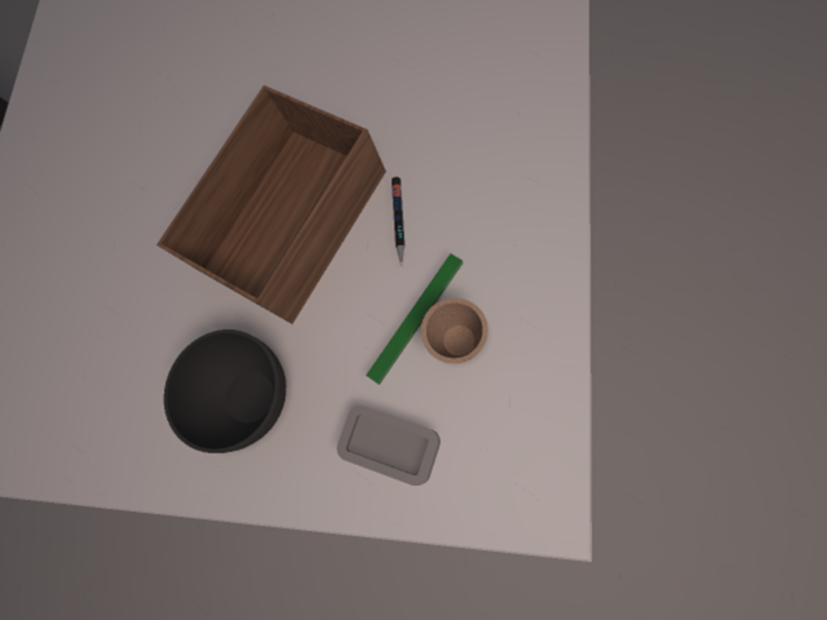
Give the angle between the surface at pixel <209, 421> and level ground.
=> 54°
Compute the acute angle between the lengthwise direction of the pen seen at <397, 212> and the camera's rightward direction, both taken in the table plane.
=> 86°
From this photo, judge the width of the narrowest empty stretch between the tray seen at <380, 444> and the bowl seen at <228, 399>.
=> 6.0 centimetres
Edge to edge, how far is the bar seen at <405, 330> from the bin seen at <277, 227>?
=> 10.2 centimetres
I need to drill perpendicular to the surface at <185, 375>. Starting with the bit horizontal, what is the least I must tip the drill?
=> 11°
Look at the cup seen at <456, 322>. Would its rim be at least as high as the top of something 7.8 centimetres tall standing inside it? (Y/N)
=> N
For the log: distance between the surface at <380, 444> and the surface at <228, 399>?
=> 17.1 centimetres
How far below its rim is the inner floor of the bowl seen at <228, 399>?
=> 5.9 centimetres
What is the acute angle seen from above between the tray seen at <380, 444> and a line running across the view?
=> 19°
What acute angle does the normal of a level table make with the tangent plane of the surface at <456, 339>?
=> 90°
